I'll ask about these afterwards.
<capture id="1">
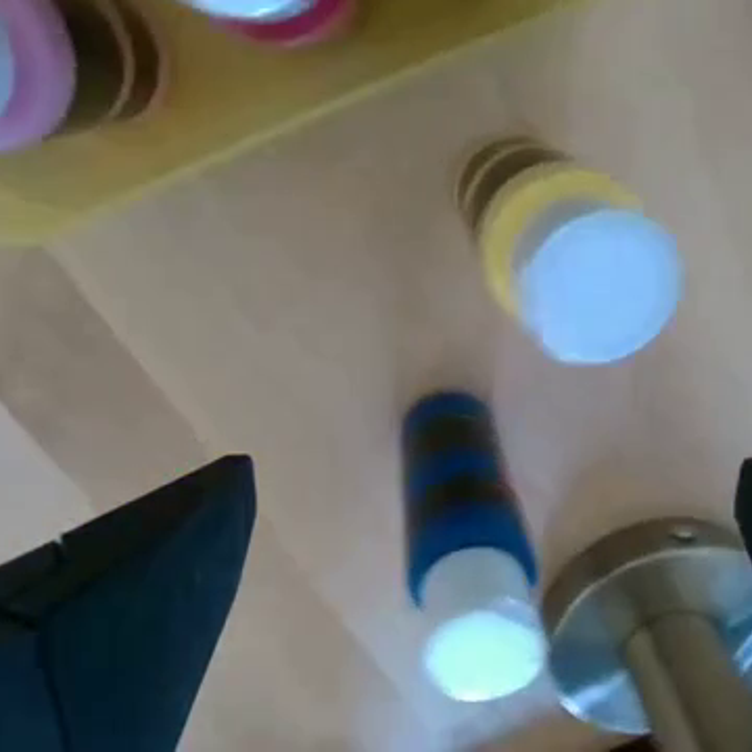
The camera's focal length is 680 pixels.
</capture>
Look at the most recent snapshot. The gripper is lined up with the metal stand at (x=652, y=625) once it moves 3 inches right and 5 inches down.
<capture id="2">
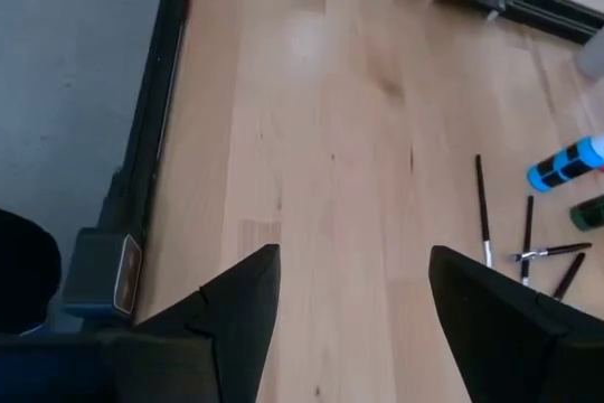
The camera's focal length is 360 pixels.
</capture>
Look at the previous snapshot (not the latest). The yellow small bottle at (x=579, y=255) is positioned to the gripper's right.
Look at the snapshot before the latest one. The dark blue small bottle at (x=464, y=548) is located 2 inches from the end effector's fingertips.
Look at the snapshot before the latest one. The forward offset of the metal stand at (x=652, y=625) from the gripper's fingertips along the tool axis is 4 inches.
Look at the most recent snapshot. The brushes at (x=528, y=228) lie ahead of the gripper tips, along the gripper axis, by 10 inches.
